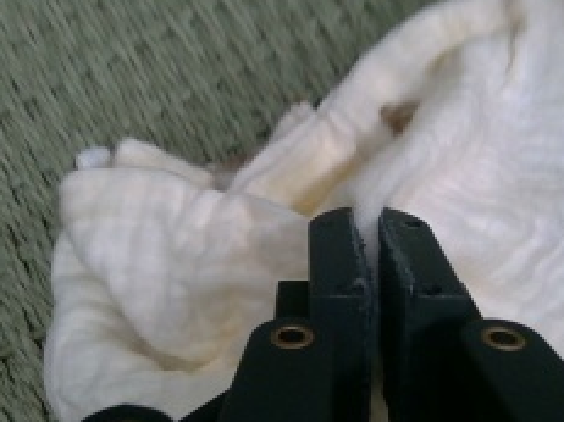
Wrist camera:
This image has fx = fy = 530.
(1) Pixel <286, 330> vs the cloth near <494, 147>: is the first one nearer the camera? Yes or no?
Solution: yes
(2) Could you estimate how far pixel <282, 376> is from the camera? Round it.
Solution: Looks like 6 centimeters.
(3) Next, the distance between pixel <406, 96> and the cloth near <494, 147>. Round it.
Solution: Best guess: 3 centimeters.
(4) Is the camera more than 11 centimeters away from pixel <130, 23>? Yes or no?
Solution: yes
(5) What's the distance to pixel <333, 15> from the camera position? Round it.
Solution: Estimated at 18 centimeters.
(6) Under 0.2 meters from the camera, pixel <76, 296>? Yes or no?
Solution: yes
